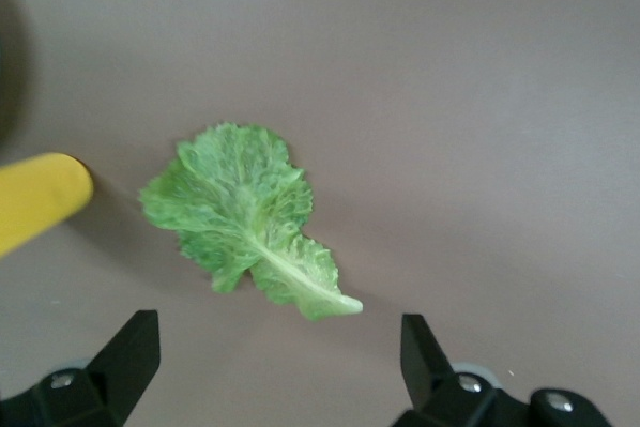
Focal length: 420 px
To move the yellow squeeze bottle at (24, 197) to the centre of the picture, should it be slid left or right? right
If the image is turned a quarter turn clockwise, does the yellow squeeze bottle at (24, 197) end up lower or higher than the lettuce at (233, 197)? higher
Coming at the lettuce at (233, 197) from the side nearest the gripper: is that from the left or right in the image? right
